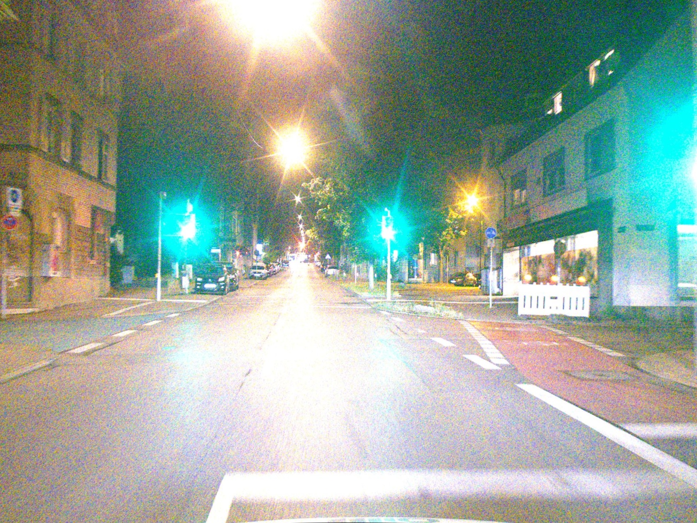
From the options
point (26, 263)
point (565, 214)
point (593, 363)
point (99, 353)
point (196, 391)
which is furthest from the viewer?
point (565, 214)

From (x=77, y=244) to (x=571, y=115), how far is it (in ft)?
63.4

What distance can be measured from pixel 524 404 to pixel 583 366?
3.62m

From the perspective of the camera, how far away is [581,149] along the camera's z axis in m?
27.0

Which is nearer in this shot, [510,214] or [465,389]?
[465,389]

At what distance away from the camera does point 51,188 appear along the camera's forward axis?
23.6 metres

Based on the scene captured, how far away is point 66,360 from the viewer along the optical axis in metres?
11.5

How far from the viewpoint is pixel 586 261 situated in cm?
2532

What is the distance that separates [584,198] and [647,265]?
3.23 metres

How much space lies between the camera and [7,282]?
20370 mm

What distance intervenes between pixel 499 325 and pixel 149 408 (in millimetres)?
13579

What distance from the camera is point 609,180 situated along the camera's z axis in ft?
80.1

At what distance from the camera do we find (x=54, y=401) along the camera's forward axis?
322 inches

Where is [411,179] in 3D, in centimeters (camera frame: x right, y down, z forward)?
(329, -408, 3675)

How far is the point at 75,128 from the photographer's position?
26.5 m

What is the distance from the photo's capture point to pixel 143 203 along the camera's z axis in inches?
1652

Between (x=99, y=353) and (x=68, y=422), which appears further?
(x=99, y=353)

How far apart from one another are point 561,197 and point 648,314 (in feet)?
25.9

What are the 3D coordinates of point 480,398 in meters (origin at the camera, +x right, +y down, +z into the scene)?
(1.56, 1.54, 8.28)

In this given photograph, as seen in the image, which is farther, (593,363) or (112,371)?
(593,363)

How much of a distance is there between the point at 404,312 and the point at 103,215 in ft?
48.8

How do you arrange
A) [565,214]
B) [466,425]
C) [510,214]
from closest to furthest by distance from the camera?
[466,425]
[565,214]
[510,214]

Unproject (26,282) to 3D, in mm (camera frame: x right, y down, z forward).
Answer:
(-10423, 655, 22775)
